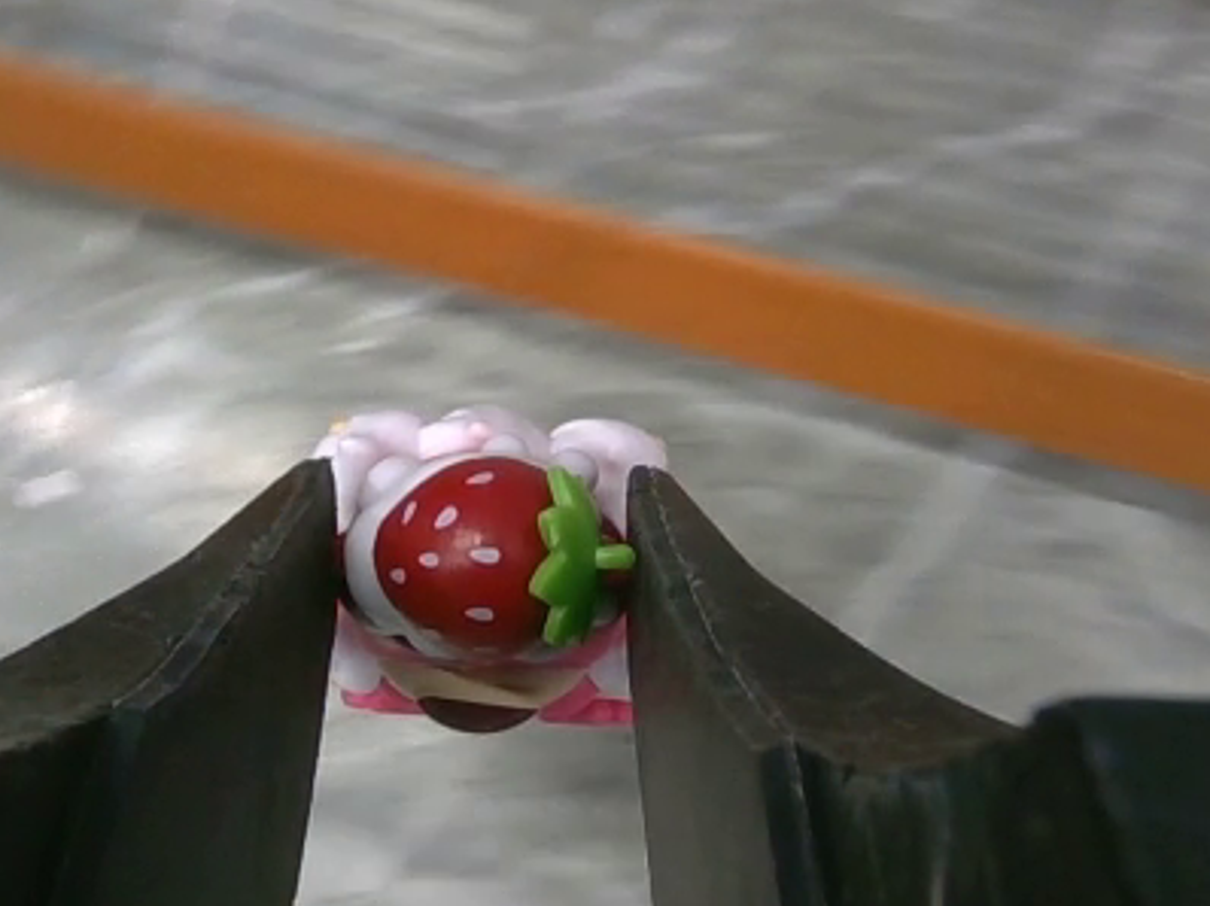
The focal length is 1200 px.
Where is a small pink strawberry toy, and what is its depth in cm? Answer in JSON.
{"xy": [481, 524], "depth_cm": 12.4}
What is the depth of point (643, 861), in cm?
21.7
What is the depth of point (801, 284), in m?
0.22
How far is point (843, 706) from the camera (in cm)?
7.6
